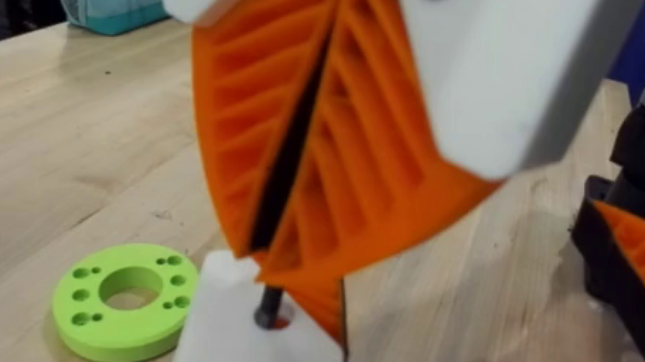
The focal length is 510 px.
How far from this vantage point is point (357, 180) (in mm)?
114

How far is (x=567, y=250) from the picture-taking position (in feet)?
1.43

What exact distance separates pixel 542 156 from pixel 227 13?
0.08 m

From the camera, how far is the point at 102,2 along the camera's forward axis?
665 millimetres

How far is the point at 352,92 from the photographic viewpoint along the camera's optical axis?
4.40 inches

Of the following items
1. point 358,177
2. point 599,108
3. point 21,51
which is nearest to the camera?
point 358,177

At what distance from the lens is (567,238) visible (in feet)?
1.49

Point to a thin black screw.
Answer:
(269, 300)

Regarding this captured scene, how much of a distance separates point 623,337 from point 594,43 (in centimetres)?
35.0

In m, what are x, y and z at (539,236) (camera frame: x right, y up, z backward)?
(0.192, -0.049, -0.448)

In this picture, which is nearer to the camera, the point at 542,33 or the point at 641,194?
the point at 542,33

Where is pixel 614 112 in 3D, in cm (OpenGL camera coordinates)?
(42.7, 10.0, -74.0)

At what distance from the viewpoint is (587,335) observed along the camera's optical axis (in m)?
0.35

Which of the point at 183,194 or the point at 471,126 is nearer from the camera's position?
the point at 471,126

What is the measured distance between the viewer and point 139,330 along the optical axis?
0.947 ft

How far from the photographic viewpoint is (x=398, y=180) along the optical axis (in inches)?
4.20

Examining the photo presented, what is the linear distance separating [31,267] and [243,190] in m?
0.27

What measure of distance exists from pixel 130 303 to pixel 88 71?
35.6cm
